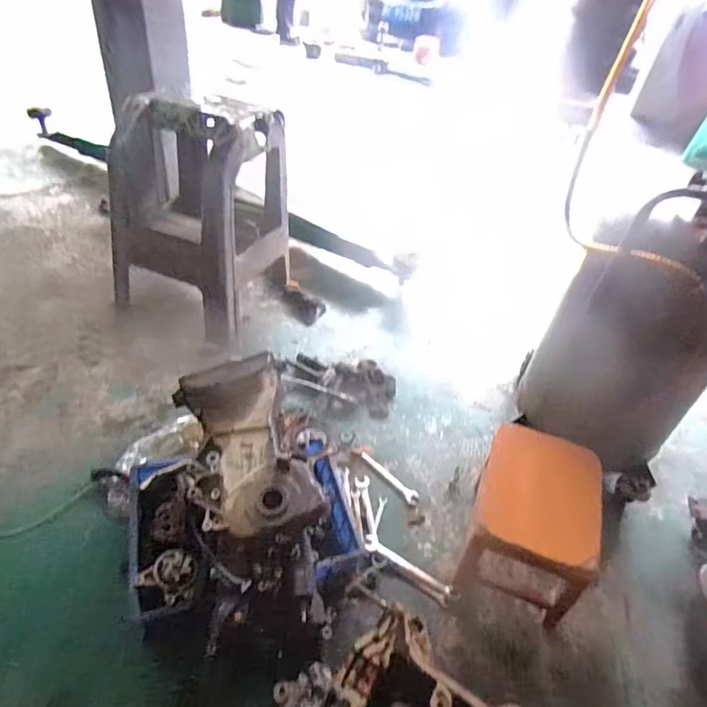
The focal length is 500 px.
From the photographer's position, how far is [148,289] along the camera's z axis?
1.512 m

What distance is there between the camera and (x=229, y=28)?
162.0 cm

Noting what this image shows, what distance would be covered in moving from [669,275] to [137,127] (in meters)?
1.394

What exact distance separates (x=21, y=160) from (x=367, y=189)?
5.296 ft

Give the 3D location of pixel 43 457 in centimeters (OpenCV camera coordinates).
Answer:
(-70.0, 23.6, 112.6)

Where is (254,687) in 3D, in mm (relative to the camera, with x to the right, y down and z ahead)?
(-157, 528, 787)

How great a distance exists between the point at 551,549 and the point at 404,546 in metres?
0.337

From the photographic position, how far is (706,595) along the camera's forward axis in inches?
39.89

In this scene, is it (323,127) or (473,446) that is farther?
(323,127)

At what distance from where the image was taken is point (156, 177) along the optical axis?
1.468 m

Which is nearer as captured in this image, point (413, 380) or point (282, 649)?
point (282, 649)

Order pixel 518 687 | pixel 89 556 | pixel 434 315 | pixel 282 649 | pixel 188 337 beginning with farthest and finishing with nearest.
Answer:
pixel 434 315
pixel 188 337
pixel 89 556
pixel 518 687
pixel 282 649

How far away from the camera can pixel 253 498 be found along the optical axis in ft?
3.028

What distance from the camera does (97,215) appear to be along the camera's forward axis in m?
1.941

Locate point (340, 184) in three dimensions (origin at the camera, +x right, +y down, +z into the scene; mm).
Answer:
(-45, -601, 1772)

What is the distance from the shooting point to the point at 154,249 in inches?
58.69

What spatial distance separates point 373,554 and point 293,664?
0.315 metres

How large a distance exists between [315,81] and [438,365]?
0.998 meters

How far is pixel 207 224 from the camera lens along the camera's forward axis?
136.0 cm

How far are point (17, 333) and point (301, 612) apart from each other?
126.9 cm

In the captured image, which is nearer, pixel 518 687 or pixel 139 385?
pixel 518 687

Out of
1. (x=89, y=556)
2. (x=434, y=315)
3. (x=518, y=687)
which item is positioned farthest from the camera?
(x=434, y=315)

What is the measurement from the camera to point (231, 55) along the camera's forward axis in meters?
1.634
